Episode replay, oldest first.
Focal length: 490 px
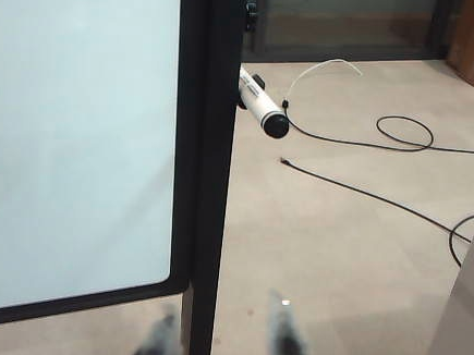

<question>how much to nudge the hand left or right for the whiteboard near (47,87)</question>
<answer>The arm's lateral step to align the jaws with the whiteboard near (47,87) is 12.3 cm to the left.</answer>
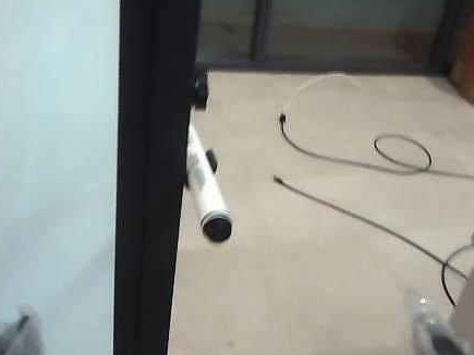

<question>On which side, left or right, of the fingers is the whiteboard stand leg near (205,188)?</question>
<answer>The lateral correction needed for the whiteboard stand leg near (205,188) is to the left.</answer>
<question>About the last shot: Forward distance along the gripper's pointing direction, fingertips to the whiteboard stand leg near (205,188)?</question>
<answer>The whiteboard stand leg near (205,188) lies ahead of the gripper tips, along the gripper axis, by 14.7 cm.</answer>
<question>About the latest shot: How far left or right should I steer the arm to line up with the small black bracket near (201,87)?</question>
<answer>Seen from the wrist camera, the small black bracket near (201,87) is offset from the fingertips by 3.3 cm to the left.</answer>
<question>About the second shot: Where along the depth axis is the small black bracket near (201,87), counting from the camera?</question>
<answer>The small black bracket near (201,87) sits 26.8 cm from the camera.</answer>
